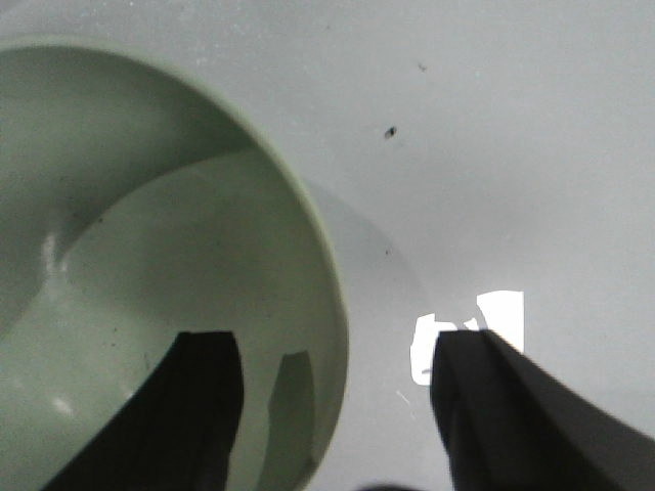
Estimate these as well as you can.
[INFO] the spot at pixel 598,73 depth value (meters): 0.16
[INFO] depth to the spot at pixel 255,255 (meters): 0.17
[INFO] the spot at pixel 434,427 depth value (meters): 0.18
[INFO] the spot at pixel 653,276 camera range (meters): 0.17
